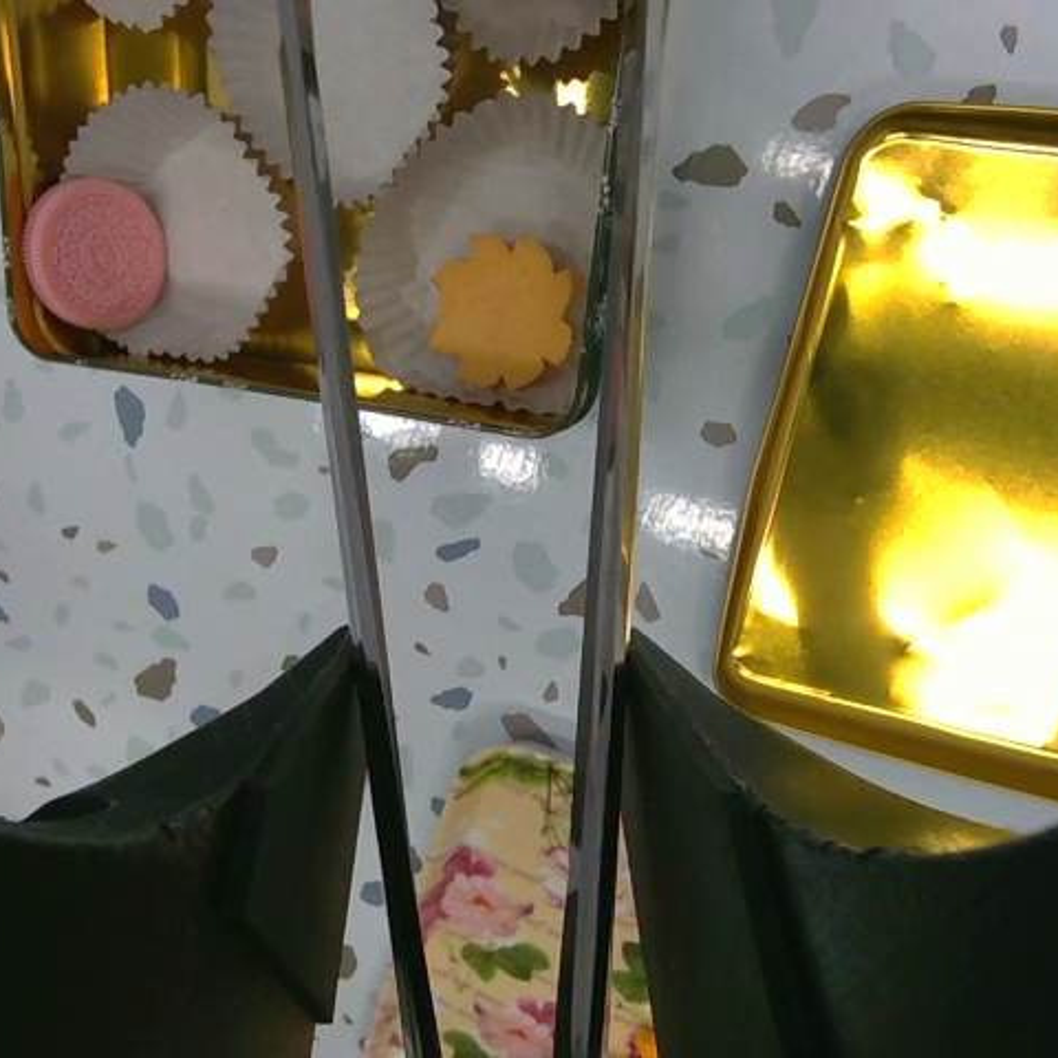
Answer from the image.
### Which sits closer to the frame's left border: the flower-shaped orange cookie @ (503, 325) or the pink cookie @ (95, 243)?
the pink cookie

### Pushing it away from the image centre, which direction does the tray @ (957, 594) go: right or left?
right

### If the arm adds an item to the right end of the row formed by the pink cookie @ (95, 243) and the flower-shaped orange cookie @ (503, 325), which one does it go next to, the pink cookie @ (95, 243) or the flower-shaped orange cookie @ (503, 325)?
the flower-shaped orange cookie

